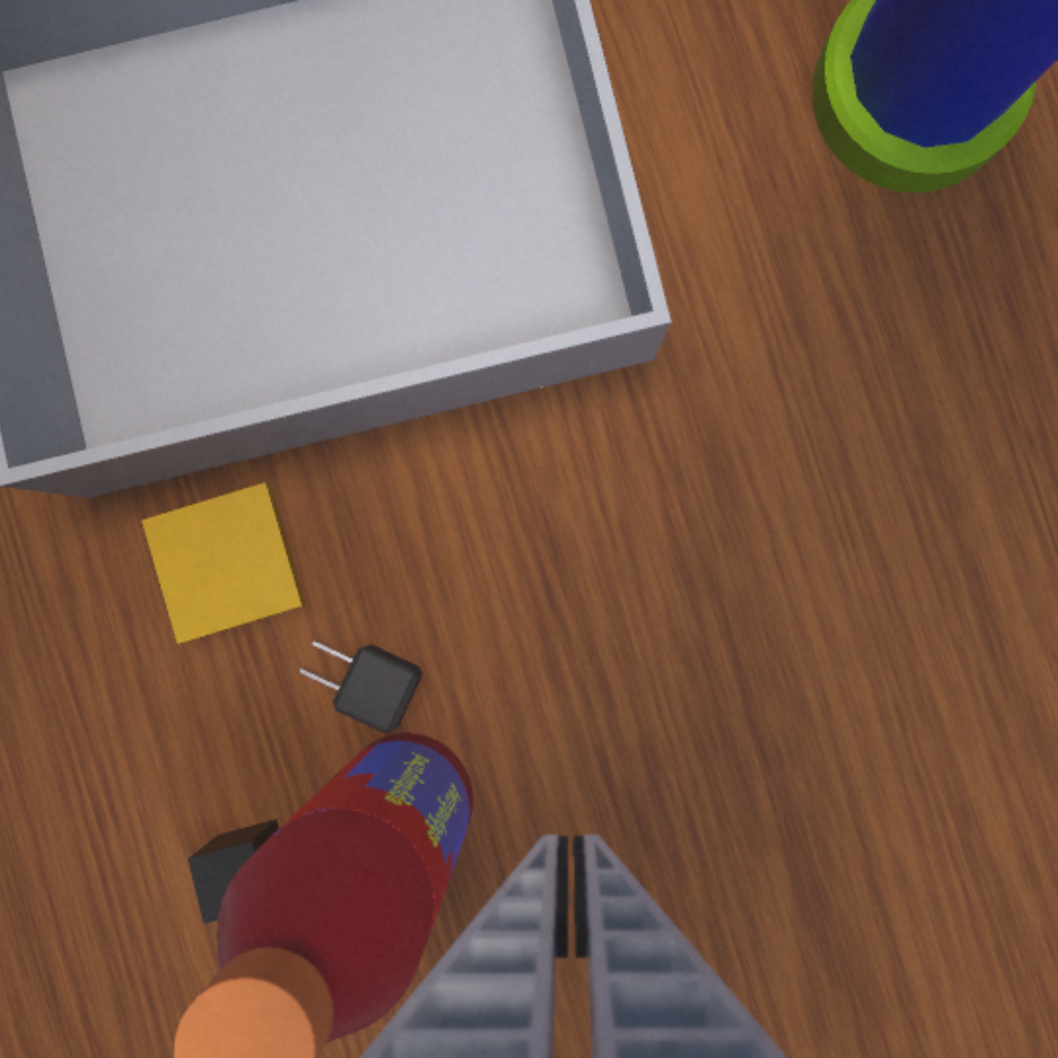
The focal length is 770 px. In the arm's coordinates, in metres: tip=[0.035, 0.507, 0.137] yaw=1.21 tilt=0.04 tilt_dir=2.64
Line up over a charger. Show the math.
Charger: at (371, 686)
Going straight down, the gripper lands at: (567, 699)
Offset right in the image ≈ -0.081 m
Offset up in the image ≈ 0.008 m
Image right, in the arm's axes = (cos(yaw), sin(yaw)) = (cos(1.21), sin(1.21)) = (0.353, 0.936)
Image up, in the arm's axes = (-sin(yaw), cos(yaw)) = (-0.936, 0.353)
Move = offset right × image right + offset up × image up = -0.081 × (0.353, 0.936) + 0.008 × (-0.936, 0.353) = (-0.036, -0.073) m
New position = tip + move = (0.035, 0.507) + (-0.036, -0.073) = (-0.001, 0.434) m
Length of the move = √((-0.036)² + (-0.073)²) = 0.081 m
Lined up before moving (within 0.02 m)? 0.081 ≥ 0.02, so no
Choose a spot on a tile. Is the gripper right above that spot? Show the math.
Tile: at (224, 563)
Going straight down, the gripper lands at: (567, 699)
Offset right in the image ≈ -0.147 m
Offset up in the image ≈ 0.060 m
Image right, in the arm's axes = (cos(yaw), sin(yaw)) = (cos(1.21), sin(1.21)) = (0.353, 0.936)
Image up, in the arm's axes = (-sin(yaw), cos(yaw)) = (-0.936, 0.353)
Move = offset right × image right + offset up × image up = -0.147 × (0.353, 0.936) + 0.060 × (-0.936, 0.353) = (-0.108, -0.116) m
New position = tip + move = (0.035, 0.507) + (-0.108, -0.116) = (-0.073, 0.391) m
Length of the move = √((-0.108)² + (-0.116)²) = 0.158 m
Lined up (within 0.02 m)? 0.158 ≥ 0.02, so no
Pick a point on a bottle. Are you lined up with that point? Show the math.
Bottle: at (334, 908)
Going straight down, the gripper lands at: (567, 699)
Offset right in the image ≈ -0.059 m
Offset up in the image ≈ -0.027 m
Image right, in the arm's axes = (cos(yaw), sin(yaw)) = (cos(1.21), sin(1.21)) = (0.353, 0.936)
Image up, in the arm's axes = (-sin(yaw), cos(yaw)) = (-0.936, 0.353)
Move = offset right × image right + offset up × image up = -0.059 × (0.353, 0.936) + (-0.027) × (-0.936, 0.353) = (0.004, -0.065) m
New position = tip + move = (0.035, 0.507) + (0.004, -0.065) = (0.039, 0.442) m
Length of the move = √(0.004² + (-0.065)²) = 0.065 m
Lined up (within 0.02 m)? 0.065 ≥ 0.02, so no
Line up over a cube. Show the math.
Cube: at (224, 865)
Going straight down, the gripper lands at: (567, 699)
Offset right in the image ≈ -0.137 m
Offset up in the image ≈ -0.060 m
Image right, in the arm's axes = (cos(yaw), sin(yaw)) = (cos(1.21), sin(1.21)) = (0.353, 0.936)
Image up, in the arm's axes = (-sin(yaw), cos(yaw)) = (-0.936, 0.353)
Move = offset right × image right + offset up × image up = -0.137 × (0.353, 0.936) + (-0.060) × (-0.936, 0.353) = (0.008, -0.149) m
New position = tip + move = (0.035, 0.507) + (0.008, -0.149) = (0.043, 0.358) m
Length of the move = √(0.008² + (-0.149)²) = 0.149 m
Lined up before moving (within 0.02 m)? 0.149 ≥ 0.02, so no
